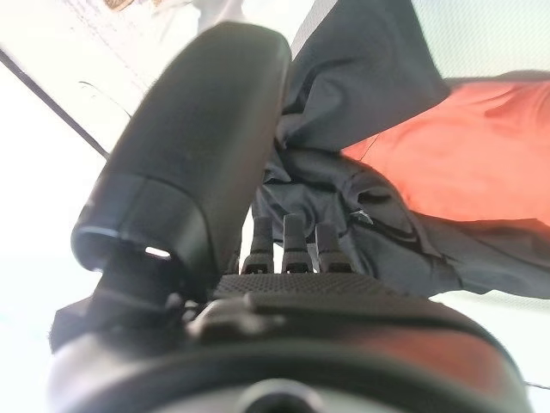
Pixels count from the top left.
The camera sees the point at 265,198 at a depth of 39.3 cm.
Along the camera's viewing axis, the point at 293,126 is 34.0 cm out.
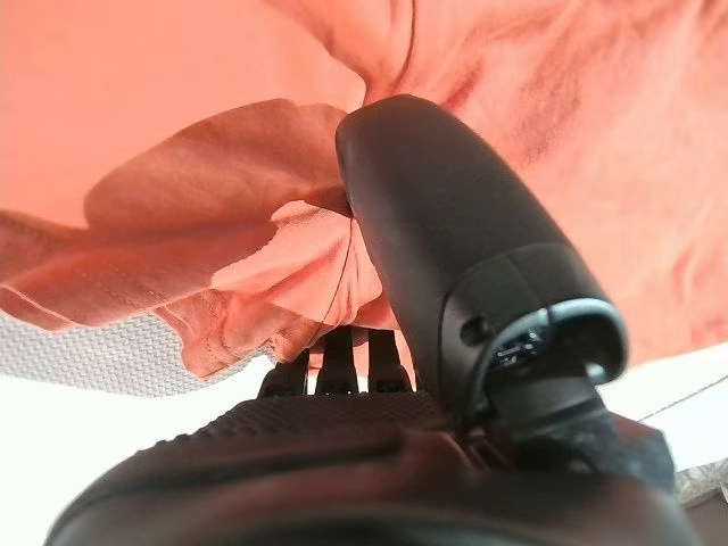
The camera sees the point at 683,414 at a depth of 52.7 cm.
Along the camera's viewing axis, the point at 192,124 is 9.3 cm out.
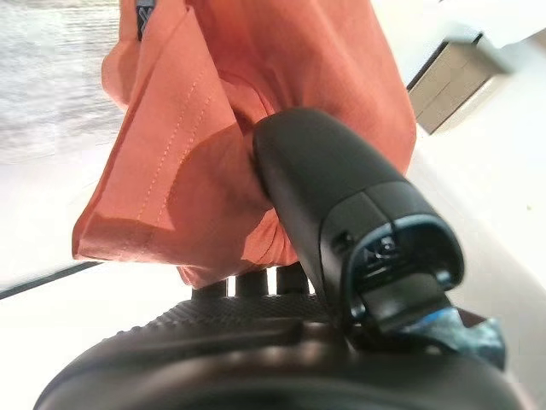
The camera sees the point at 113,121 at a depth of 119.0 cm.
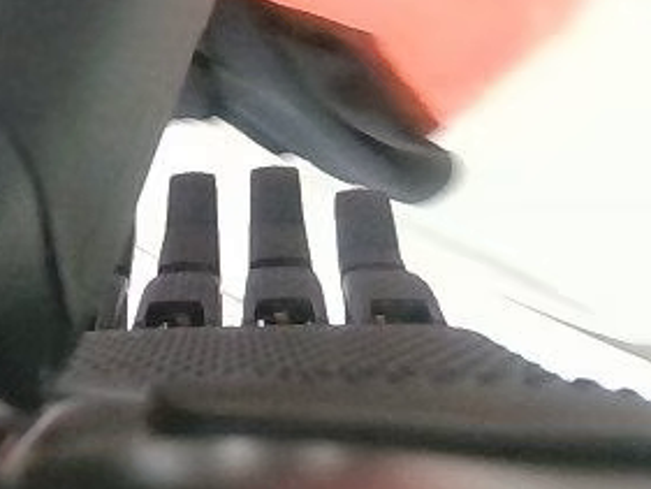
The camera sees the point at 348,154 at a depth of 40.8 cm.
